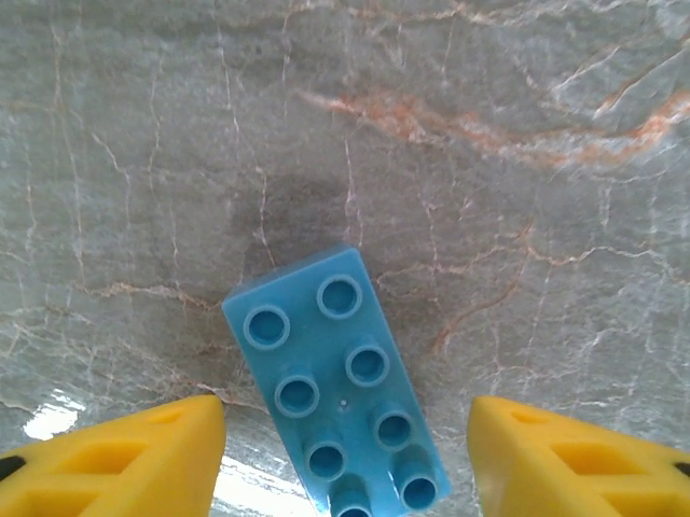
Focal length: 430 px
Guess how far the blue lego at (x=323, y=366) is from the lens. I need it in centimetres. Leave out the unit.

9.2

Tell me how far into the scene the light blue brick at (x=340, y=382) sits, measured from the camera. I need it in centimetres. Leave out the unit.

9.2

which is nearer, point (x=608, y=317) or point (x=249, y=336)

point (x=249, y=336)

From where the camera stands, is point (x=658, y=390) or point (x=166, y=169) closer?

point (x=166, y=169)

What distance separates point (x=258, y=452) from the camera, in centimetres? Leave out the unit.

11.3

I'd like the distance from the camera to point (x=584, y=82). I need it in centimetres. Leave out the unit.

11.4

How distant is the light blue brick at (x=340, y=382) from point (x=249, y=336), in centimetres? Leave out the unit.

2.2

